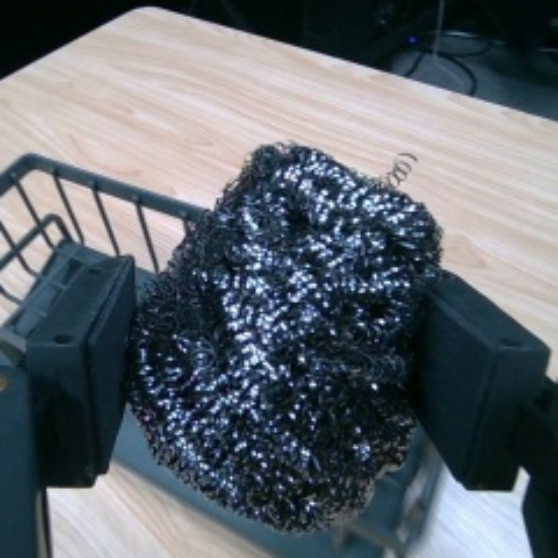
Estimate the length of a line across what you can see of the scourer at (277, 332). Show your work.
Actual size ≈ 4.7 cm
Opposite edges: (159, 277), (404, 391)
Apparent size = √((404 - 159)² + (391 - 277)²) = 270 px
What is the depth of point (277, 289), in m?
0.08
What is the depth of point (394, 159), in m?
0.39
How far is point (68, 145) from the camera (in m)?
0.45
